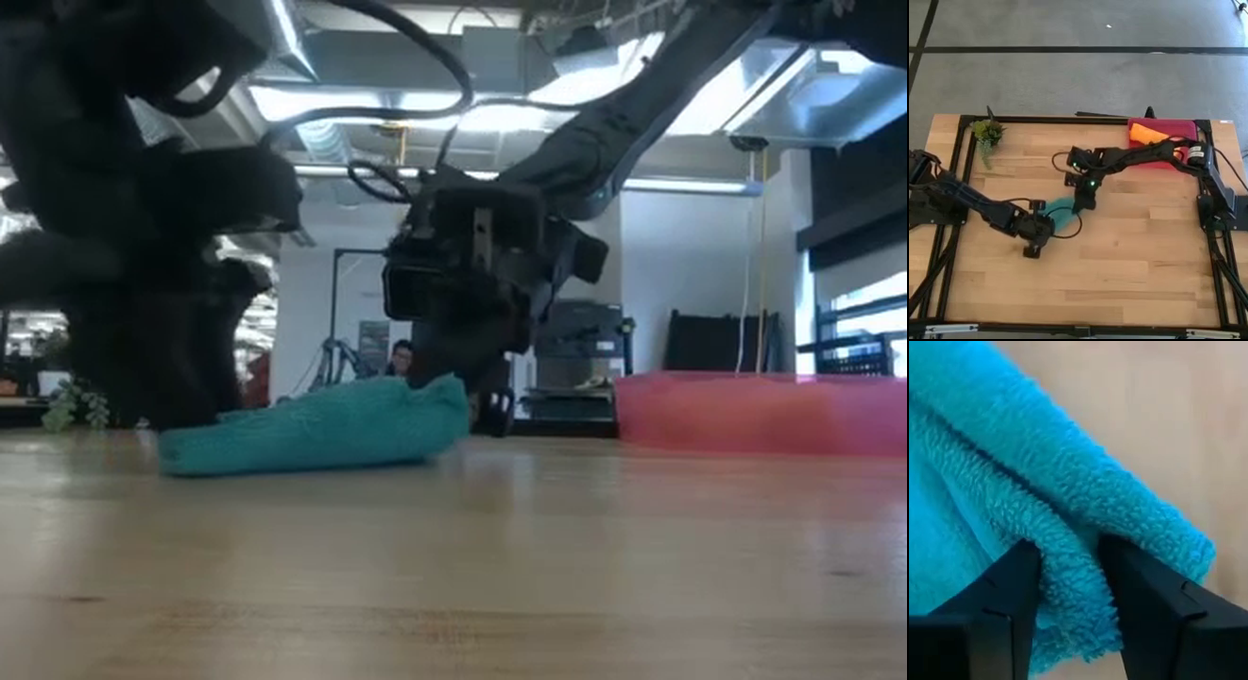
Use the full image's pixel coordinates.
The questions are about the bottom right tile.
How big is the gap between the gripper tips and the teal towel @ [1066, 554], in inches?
0.6 inches
